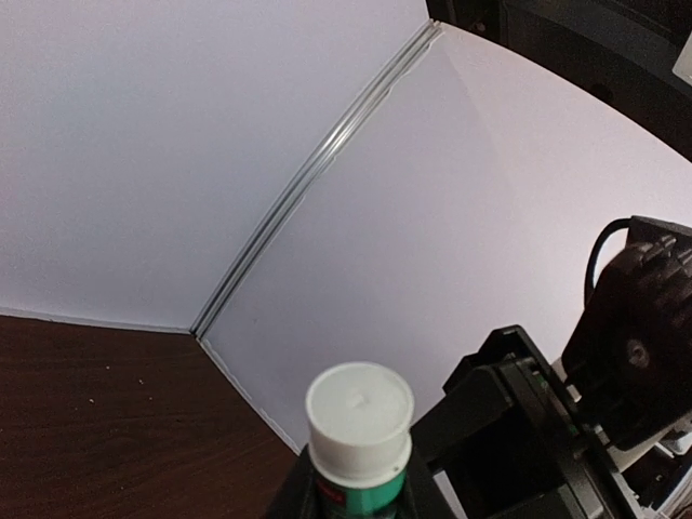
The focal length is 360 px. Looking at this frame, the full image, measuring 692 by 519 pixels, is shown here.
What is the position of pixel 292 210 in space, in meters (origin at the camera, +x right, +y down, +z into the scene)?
(-0.140, -0.132, 0.793)

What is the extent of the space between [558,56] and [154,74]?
3.002 metres

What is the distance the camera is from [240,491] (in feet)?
1.428

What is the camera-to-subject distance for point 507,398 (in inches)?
4.34

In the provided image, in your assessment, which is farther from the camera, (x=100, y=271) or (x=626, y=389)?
(x=100, y=271)

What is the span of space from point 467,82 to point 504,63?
0.106 m

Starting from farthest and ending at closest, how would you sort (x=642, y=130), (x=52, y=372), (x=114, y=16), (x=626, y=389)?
1. (x=642, y=130)
2. (x=52, y=372)
3. (x=114, y=16)
4. (x=626, y=389)

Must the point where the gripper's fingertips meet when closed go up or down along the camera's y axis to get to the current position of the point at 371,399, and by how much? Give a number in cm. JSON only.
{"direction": "up", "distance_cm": 3.1}

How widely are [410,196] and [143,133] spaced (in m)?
0.499

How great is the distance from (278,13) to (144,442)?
67.4cm

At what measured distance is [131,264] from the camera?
55.5cm

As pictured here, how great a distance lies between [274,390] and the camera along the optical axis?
0.722 meters

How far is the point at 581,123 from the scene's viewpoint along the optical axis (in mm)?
610

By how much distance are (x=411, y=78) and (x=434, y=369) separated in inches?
25.17

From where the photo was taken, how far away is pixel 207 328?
2.624 ft

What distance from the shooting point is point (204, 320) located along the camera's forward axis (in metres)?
0.790

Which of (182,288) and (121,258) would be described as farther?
(182,288)

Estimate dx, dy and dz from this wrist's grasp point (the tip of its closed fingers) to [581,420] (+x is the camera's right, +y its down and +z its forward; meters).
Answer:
(0.081, 0.001, 0.014)

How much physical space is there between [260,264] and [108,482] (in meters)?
0.562

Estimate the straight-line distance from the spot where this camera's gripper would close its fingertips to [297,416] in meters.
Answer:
0.659

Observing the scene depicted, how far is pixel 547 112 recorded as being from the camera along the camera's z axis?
25.18 inches

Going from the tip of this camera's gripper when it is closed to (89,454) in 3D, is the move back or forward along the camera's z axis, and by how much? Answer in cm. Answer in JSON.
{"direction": "forward", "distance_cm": 21.4}

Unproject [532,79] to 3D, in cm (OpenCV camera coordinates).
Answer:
(38.9, -41.9, 66.3)

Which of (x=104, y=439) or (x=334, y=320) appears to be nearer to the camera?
(x=104, y=439)

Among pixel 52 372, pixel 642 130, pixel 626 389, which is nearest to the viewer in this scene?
pixel 626 389

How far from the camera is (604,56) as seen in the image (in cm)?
187.0

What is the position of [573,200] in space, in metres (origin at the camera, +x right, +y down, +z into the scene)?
(0.411, -0.131, 0.596)
